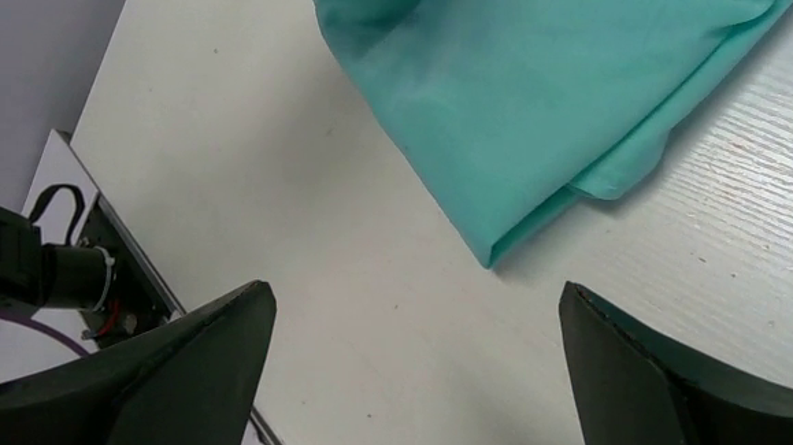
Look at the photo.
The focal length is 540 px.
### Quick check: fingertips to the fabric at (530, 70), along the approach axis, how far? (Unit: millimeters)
157 millimetres

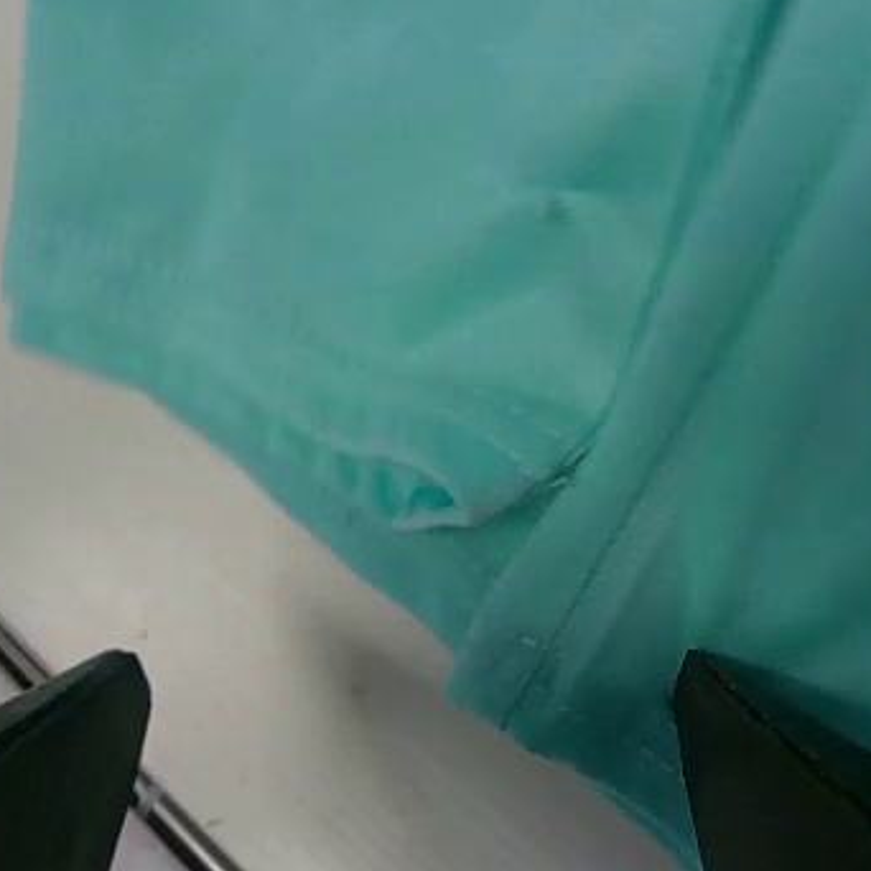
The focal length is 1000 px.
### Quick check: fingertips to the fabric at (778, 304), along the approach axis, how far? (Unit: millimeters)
22 millimetres

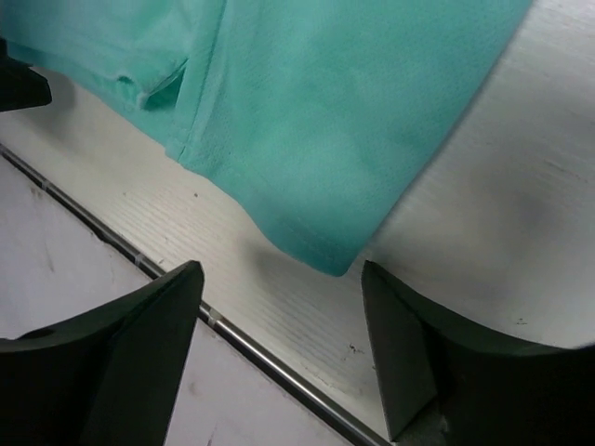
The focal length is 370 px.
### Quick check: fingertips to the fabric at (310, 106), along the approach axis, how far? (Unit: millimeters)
36 millimetres

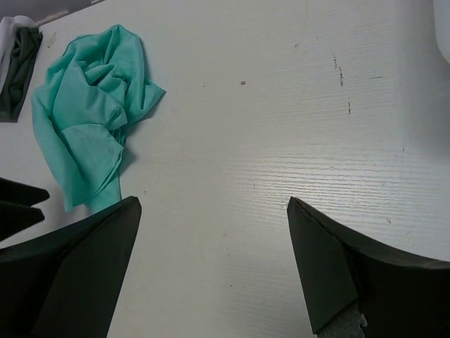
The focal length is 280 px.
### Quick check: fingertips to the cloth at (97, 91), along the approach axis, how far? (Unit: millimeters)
225 millimetres

